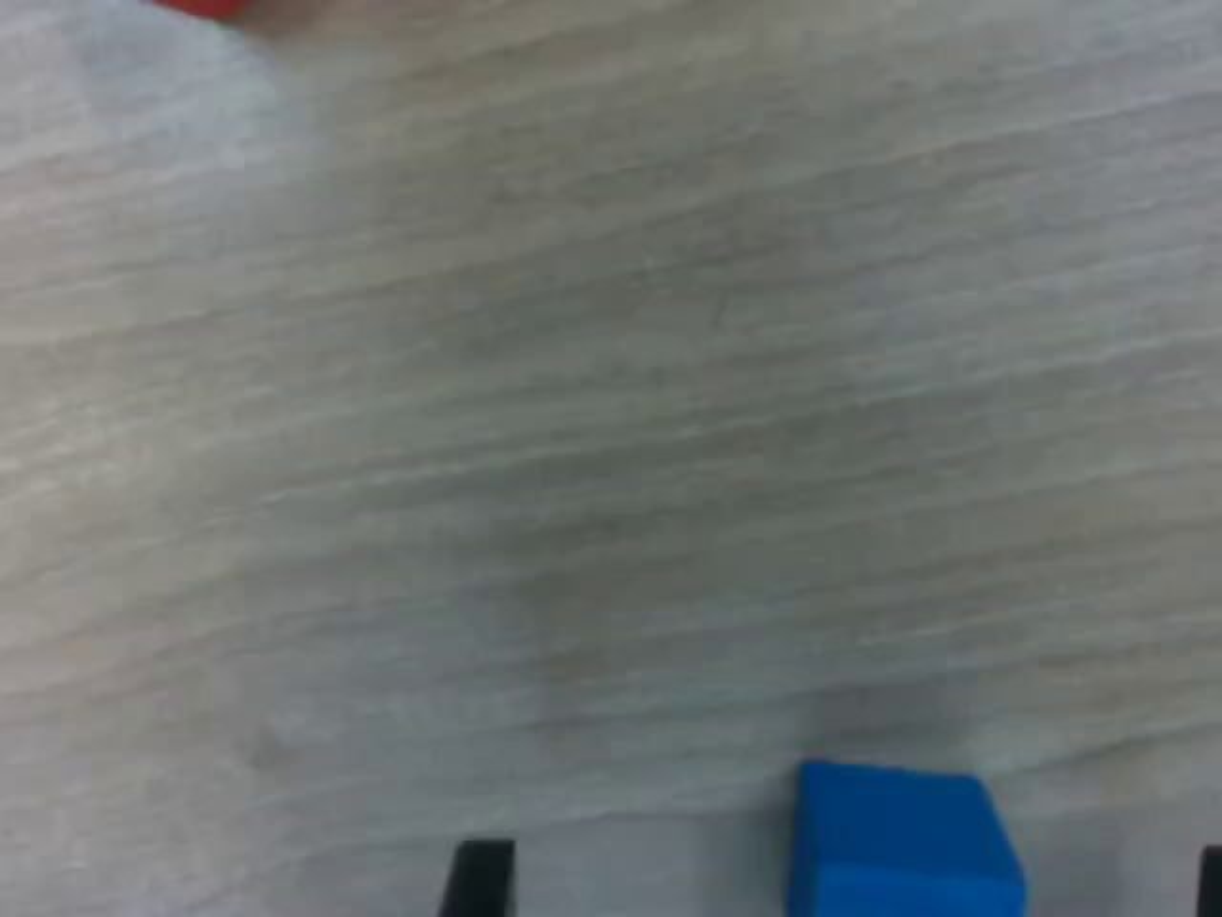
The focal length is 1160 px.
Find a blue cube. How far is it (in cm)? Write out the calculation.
Position in the image: (892, 841)
Endpoints: (795, 839), (1007, 839)
Size in pixels = 1007 − 795 = 212 px
Actual size ≈ 2.7 cm
Depth = focal length × actual size ÷ size in pixels = 1160 × 2.7 ÷ 212 = 14.8 cm
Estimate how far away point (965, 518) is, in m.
0.157
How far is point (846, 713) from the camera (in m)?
0.165
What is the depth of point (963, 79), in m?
0.144
